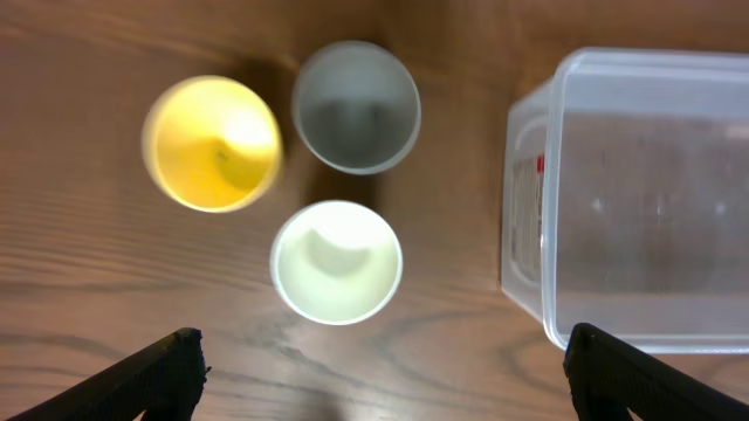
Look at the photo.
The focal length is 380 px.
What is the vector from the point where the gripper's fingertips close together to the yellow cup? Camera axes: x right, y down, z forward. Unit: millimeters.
-126, -93, 188
